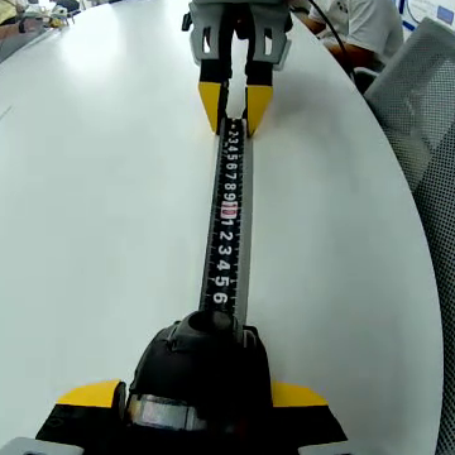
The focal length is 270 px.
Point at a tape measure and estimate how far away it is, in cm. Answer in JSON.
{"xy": [225, 282], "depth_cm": 16.4}
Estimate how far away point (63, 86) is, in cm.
34.7
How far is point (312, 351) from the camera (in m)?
0.146
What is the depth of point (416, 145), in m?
0.202
